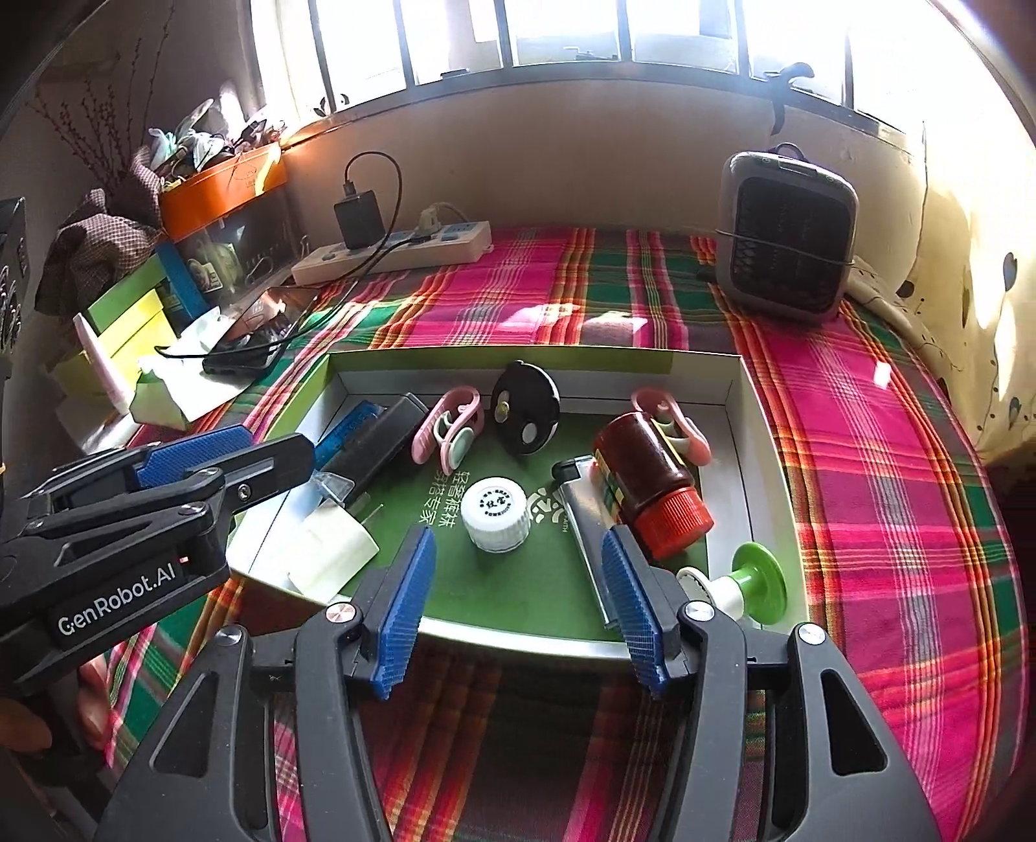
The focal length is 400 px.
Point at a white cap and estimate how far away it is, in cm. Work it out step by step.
Position in the image: (496, 512)
Edges: (488, 478), (502, 553)
Span in the image = sqrt((502 - 488)^2 + (553 - 478)^2) = 76 px
True span ≈ 3.2 cm
Depth = focal length * true span / span in the image = 400 * 3.2 / 76 = 16.8 cm
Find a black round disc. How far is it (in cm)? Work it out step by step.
Position in the image: (525, 409)
Edges: (492, 419), (558, 394)
Span in the image = sqrt((558 - 492)^2 + (419 - 394)^2) = 71 px
True span ≈ 3.4 cm
Depth = focal length * true span / span in the image = 400 * 3.4 / 71 = 19.2 cm
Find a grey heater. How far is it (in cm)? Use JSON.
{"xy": [787, 237], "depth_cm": 21.9}
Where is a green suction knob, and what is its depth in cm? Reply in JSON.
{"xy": [755, 583], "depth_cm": 11.0}
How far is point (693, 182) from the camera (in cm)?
36.0
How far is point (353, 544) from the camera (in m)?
0.15
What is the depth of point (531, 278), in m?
0.34
